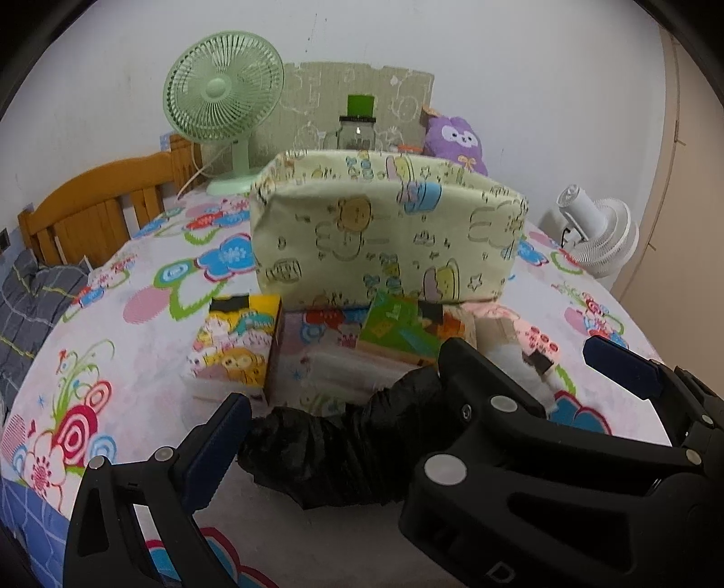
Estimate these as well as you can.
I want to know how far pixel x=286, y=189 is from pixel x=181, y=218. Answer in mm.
352 mm

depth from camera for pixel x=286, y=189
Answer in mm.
137 mm

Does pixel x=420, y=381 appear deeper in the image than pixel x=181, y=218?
no

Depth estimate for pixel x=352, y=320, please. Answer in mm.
206 mm

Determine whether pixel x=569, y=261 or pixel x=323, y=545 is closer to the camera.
pixel x=323, y=545

